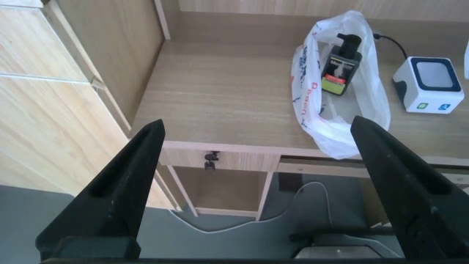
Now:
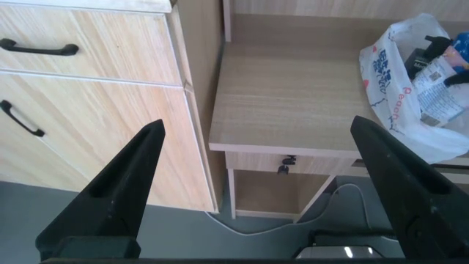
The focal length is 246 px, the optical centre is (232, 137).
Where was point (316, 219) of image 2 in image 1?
[279, 217]
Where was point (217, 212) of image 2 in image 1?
[179, 210]
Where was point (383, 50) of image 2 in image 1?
[306, 46]
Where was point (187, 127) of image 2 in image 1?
[111, 123]
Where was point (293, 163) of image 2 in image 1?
[216, 158]
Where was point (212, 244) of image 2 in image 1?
[173, 242]
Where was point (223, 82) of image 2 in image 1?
[154, 79]
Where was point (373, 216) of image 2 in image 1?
[335, 214]
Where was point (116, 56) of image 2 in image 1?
[14, 52]
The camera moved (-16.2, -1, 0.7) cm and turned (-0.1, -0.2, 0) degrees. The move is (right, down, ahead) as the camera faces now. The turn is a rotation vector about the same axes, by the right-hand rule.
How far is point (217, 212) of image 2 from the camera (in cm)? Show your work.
In image 1: (179, 210)
Lens distortion: small
Without the rotation = (179, 210) rotated by (0.1, 0.2, 0) degrees = (180, 209)
Parallax in x = 180 - 217 = -37 px
Pixels from centre = 180 - 232 = -52 px
Depth = (focal length × move right - pixels from centre × move ahead) / parallax = (246 × (-16.2) - (-52) × 0.7) / (-37) = (-3985.2 - (-36.4)) / (-37) = -3948.8 / (-37) = 106.7 cm
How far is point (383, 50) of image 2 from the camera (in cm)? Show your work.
In image 1: (306, 46)
Lens distortion: small
Without the rotation = (306, 46) rotated by (0.1, 0.2, 0) degrees = (307, 45)
Parallax in x = 307 - 383 = -76 px
Pixels from centre = 307 - 232 = 75 px
Depth = (focal length × move right - pixels from centre × move ahead) / parallax = (246 × (-16.2) - 75 × 0.7) / (-76) = (-3985.2 - 52.5) / (-76) = -4037.7 / (-76) = 53.1 cm
